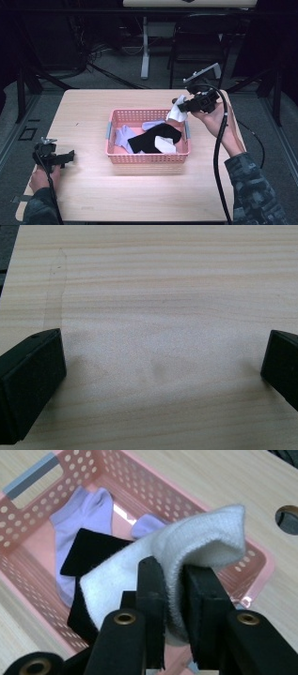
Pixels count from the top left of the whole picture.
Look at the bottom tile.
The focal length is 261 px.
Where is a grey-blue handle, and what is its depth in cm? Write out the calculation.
Position in the image: (31, 475)
Edge pixels: (7, 495), (56, 456)
Apparent size = √((56 − 7)² + (495 − 456)²) = 63 px
Physical size ≈ 7.7 cm
Depth = focal length × physical size ÷ apparent size = 261 × 7.7 ÷ 63 = 31.9 cm
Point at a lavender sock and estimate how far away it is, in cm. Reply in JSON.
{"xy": [81, 515], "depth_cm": 38.2}
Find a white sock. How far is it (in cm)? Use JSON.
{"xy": [195, 545], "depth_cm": 9.0}
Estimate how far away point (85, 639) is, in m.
0.306
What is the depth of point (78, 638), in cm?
29.5
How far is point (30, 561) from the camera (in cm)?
36.4
